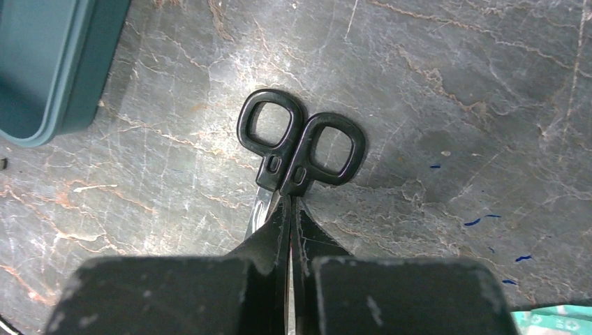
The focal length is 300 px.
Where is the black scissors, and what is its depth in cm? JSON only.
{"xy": [288, 170], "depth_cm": 15.0}
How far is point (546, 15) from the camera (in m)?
0.114
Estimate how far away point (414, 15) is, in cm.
12.4
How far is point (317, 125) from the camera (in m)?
0.143
